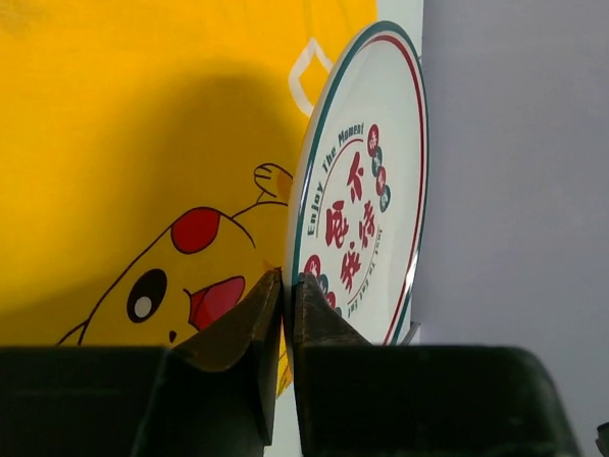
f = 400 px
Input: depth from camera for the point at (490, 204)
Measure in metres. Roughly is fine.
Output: approximately 0.67 m
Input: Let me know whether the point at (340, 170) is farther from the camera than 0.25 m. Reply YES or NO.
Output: NO
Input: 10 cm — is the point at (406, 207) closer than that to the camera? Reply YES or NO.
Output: NO
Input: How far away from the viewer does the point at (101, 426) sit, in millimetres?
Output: approximately 30 mm
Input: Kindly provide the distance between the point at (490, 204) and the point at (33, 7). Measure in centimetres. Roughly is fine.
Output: approximately 67 cm
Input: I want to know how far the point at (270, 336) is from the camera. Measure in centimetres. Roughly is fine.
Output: approximately 10 cm
